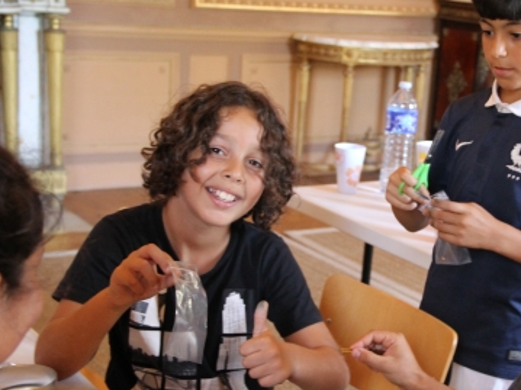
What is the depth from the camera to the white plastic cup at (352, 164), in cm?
268.4
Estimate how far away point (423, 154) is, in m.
2.750
